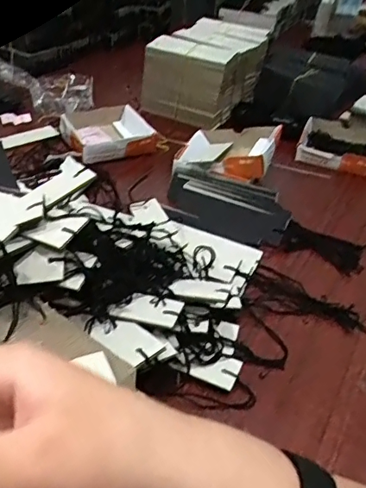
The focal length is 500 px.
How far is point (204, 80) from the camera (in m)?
0.821
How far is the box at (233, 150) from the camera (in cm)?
67.2
